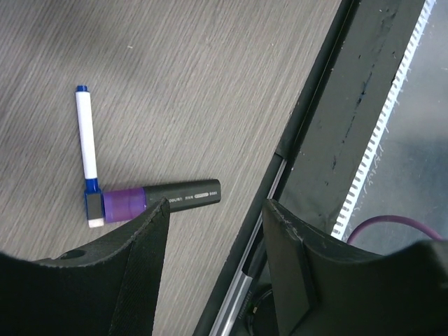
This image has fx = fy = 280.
The horizontal offset in the image from the tool tip to the blue cap at 81,87 is 4.1 in left.
The along-axis distance from the fingertips to the blue cap at 81,87 works out to 3.9 in.
